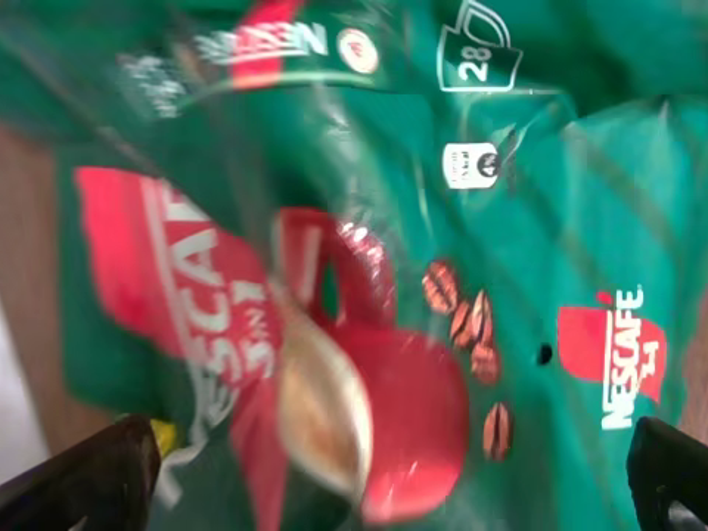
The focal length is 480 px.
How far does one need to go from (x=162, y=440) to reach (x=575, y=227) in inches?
6.71

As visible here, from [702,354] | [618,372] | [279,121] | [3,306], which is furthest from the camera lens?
[3,306]

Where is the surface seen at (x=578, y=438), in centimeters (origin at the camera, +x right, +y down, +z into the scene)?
(5.8, 4.5, 11.9)

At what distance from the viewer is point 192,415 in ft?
0.590

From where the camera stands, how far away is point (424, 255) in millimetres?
93

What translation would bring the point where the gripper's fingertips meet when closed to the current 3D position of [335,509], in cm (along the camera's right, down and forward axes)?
(-1.2, 2.6, 2.5)

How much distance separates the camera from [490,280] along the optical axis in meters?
0.104

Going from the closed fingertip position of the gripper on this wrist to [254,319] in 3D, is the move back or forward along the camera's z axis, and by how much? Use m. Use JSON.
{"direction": "forward", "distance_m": 0.050}

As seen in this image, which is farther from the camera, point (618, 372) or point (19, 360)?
point (19, 360)

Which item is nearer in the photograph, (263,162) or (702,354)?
(263,162)

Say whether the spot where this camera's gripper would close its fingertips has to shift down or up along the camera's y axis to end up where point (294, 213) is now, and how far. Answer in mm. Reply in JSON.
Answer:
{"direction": "up", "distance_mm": 44}

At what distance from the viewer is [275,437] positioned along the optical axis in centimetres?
13.2

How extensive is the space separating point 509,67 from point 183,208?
3.98 inches

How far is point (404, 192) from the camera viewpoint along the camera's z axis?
91 millimetres

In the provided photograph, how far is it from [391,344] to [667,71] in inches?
2.87

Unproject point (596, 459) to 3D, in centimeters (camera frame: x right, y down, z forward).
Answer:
(6.4, 5.1, 12.1)

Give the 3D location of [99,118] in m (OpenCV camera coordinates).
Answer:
(-0.063, -0.036, 0.123)

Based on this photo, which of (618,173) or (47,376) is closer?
(618,173)

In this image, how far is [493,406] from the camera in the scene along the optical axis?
10.4 cm

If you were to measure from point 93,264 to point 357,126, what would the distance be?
13.7 cm

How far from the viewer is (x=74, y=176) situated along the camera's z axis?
0.179 metres

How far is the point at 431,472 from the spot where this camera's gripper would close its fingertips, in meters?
0.012

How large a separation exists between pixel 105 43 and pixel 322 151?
5.8cm

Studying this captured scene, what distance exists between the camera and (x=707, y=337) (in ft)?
0.480

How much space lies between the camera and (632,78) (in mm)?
88

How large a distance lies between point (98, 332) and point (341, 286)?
135mm

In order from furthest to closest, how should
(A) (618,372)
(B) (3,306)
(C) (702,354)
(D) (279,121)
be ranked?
1. (B) (3,306)
2. (C) (702,354)
3. (A) (618,372)
4. (D) (279,121)
